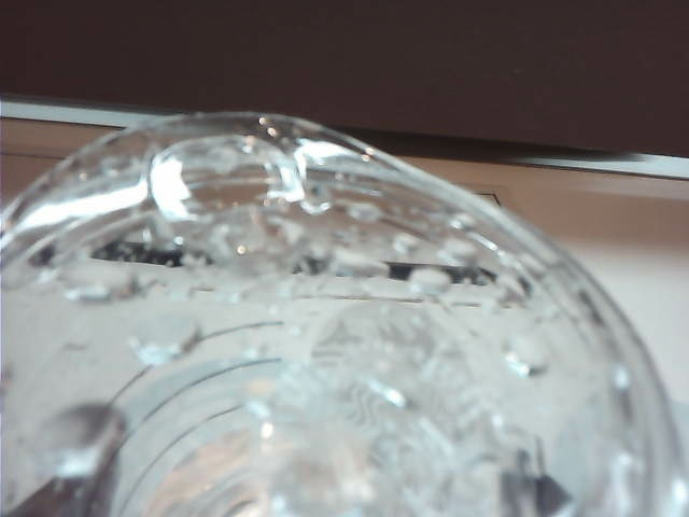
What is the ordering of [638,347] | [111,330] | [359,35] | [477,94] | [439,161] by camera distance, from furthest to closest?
1. [439,161]
2. [477,94]
3. [359,35]
4. [638,347]
5. [111,330]

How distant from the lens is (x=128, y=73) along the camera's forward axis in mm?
317

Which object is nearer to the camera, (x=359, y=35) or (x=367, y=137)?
(x=359, y=35)

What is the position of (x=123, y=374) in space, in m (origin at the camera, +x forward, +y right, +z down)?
(0.185, -0.087, 0.043)

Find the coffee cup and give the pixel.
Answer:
(324, 355)

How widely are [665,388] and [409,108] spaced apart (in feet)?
0.743

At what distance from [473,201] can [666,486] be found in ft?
0.585

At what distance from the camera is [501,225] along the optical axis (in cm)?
29.0

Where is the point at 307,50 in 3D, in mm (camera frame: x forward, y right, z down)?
(310, -29, -133)

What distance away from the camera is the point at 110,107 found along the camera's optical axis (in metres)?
0.334

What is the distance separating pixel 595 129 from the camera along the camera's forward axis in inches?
14.04

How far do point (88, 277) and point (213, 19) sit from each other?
0.174 meters

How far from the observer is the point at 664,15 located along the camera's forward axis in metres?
0.303

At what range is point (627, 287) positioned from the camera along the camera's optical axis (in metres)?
0.268

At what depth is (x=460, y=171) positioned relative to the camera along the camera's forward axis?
358mm

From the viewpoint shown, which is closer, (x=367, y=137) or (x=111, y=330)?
(x=111, y=330)

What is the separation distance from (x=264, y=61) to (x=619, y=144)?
0.867 ft

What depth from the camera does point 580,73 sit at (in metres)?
0.327
